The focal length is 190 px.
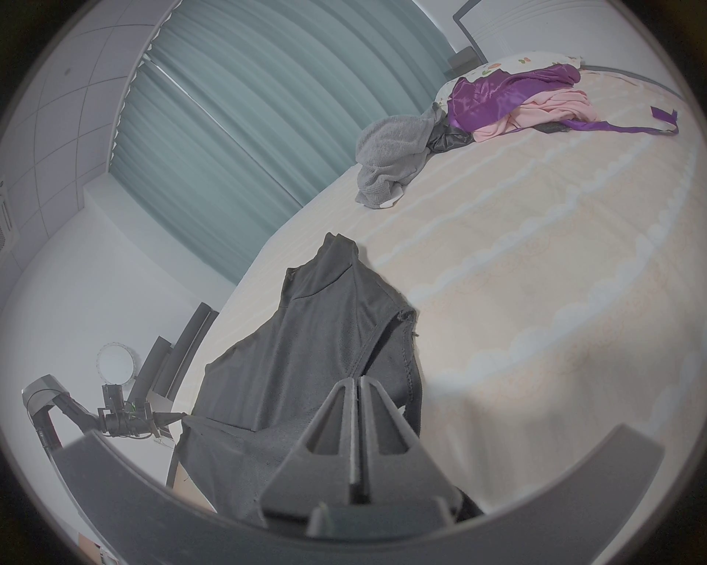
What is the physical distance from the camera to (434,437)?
0.082m

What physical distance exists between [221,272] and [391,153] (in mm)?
2674

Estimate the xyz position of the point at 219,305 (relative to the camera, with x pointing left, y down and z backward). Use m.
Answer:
(1.725, 0.294, -2.151)

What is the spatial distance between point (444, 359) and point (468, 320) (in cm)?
3.1

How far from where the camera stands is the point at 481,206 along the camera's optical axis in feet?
0.544

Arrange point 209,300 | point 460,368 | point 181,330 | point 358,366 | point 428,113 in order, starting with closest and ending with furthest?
point 460,368 → point 358,366 → point 428,113 → point 181,330 → point 209,300

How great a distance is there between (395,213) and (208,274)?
2693 mm

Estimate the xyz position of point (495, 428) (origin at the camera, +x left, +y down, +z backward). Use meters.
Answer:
(-0.071, 0.073, -0.066)

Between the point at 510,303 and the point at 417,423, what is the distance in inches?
3.68

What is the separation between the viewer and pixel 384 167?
29.4 centimetres

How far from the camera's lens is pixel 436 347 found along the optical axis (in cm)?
11.8

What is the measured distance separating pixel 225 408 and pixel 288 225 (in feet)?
3.275

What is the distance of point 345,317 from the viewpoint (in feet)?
0.632

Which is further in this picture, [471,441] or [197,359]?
[197,359]

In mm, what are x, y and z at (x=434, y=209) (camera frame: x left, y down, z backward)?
(-101, -90, -215)

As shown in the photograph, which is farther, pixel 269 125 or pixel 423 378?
pixel 269 125

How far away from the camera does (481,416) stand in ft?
0.245

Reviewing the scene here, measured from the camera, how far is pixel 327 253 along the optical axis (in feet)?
0.886

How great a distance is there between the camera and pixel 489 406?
0.075m

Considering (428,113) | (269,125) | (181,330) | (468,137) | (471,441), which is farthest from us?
(181,330)

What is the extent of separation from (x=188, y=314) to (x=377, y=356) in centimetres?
260.7

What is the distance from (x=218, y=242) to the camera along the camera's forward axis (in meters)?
1.910

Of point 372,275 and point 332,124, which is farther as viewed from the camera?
point 332,124
